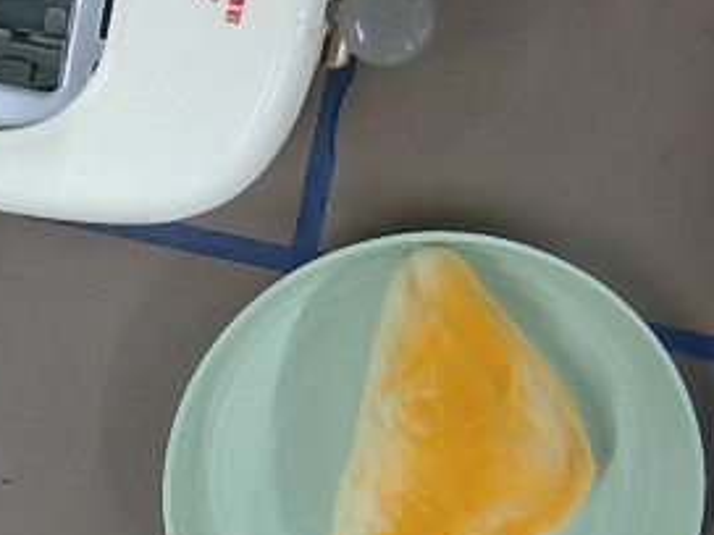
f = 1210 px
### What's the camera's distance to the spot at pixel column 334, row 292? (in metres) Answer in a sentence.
The spot at pixel column 334, row 292 has a depth from the camera of 0.46 m.

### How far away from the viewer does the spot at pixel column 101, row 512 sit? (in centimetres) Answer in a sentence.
Looking through the camera, the spot at pixel column 101, row 512 is about 47 cm away.

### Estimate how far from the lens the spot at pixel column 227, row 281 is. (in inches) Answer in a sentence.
The spot at pixel column 227, row 281 is at a depth of 18 in.

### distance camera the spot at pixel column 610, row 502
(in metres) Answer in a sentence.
The spot at pixel column 610, row 502 lies at roughly 0.48 m from the camera.

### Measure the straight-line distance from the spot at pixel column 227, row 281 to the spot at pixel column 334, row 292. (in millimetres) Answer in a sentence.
The distance separating the spot at pixel column 227, row 281 and the spot at pixel column 334, row 292 is roughly 41 mm.

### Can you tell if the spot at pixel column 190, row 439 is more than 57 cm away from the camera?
No.

